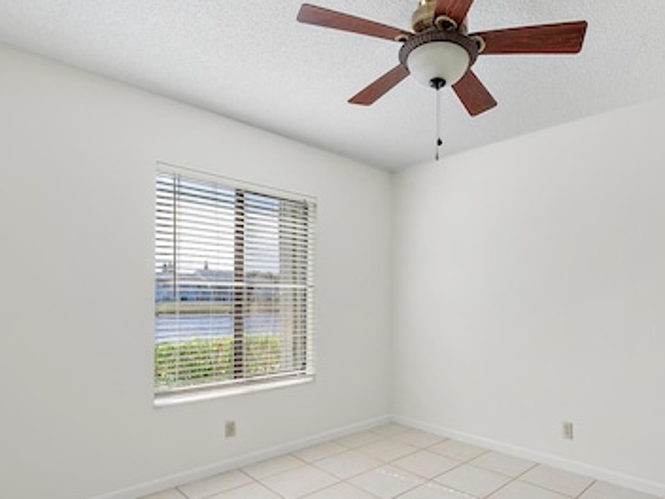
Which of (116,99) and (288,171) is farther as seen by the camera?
(288,171)

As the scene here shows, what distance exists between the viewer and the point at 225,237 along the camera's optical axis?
141 inches

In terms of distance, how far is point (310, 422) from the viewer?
3779 millimetres

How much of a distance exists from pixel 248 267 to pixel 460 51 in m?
2.41

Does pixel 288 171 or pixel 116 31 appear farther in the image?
pixel 288 171

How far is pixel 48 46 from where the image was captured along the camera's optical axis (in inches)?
111

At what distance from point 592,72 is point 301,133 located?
7.18 ft

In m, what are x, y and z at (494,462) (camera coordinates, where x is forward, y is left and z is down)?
(3.10, -1.29, 1.68)

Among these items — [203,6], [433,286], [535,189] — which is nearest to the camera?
[203,6]

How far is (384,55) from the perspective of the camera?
2.57 meters

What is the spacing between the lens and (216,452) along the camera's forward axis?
323cm

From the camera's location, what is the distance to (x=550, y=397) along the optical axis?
3.03 metres

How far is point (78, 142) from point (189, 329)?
133 cm

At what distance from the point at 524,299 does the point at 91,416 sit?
3.10 meters

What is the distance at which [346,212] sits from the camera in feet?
14.0

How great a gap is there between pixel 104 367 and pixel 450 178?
3095 mm

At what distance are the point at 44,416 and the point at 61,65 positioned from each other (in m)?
2.02

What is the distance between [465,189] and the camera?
3903 millimetres

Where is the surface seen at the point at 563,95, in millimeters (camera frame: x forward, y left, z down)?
(2799, -1539, -992)

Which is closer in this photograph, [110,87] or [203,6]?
[203,6]

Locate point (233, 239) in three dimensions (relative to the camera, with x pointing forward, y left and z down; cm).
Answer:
(362, 72, -5)

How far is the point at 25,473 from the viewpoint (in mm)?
2565

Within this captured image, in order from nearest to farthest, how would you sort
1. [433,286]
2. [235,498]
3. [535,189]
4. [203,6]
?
[203,6]
[235,498]
[535,189]
[433,286]
